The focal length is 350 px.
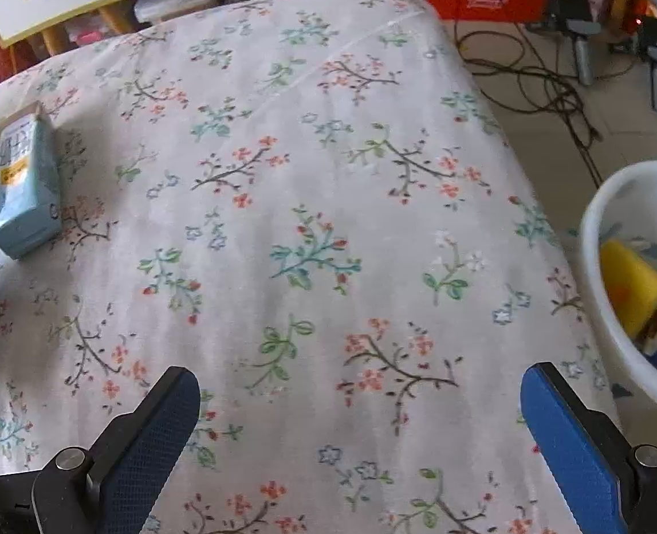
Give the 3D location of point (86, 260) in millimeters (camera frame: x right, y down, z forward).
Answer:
(-152, -2, 214)

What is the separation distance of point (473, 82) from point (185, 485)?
0.296 meters

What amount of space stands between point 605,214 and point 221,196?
246 millimetres

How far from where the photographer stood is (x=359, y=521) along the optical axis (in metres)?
0.146

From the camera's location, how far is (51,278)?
213 millimetres

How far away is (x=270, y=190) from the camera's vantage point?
0.214 m

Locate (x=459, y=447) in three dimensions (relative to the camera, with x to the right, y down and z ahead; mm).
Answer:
(55, 80, 153)

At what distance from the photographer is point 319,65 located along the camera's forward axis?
24.8cm

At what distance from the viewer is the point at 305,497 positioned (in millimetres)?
153

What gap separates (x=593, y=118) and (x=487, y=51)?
0.786 ft

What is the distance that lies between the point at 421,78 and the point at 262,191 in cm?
13.0

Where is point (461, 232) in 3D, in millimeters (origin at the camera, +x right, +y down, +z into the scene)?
(68, -17, 193)

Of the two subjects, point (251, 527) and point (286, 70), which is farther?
point (286, 70)

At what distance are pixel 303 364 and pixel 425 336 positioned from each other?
5.7 centimetres

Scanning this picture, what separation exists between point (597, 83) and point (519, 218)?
26.44 inches

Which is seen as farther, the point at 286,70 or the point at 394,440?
the point at 286,70

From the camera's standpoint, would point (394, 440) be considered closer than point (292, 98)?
Yes

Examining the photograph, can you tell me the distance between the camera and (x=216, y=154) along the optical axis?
0.228 meters

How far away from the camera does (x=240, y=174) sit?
0.724 ft

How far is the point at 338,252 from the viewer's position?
0.644ft

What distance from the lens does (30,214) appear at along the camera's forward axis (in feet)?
0.632
